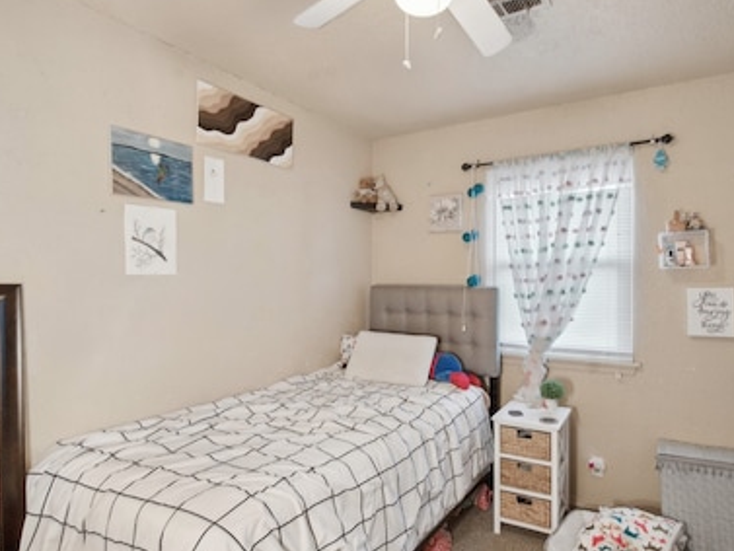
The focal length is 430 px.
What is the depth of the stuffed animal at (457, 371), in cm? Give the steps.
Edges: (431, 368), (483, 384)
Actual size ≈ 36.1 cm
Size in pixels = √((483 − 431)² + (384 − 368)²) = 54 px
Distance = focal length × actual size ÷ size in pixels = 430 × 36.1 ÷ 54 = 287.5 cm
